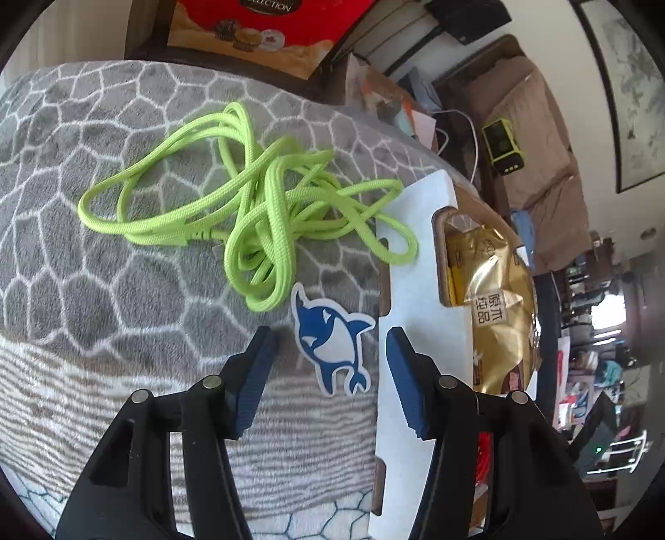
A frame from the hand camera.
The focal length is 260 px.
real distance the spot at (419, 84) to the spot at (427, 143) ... 12in
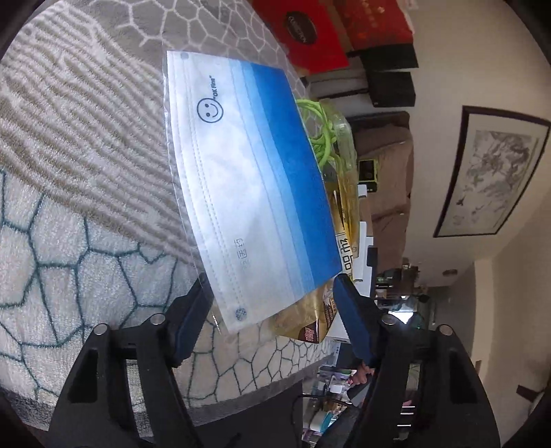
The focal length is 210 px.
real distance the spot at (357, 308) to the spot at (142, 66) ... 6in
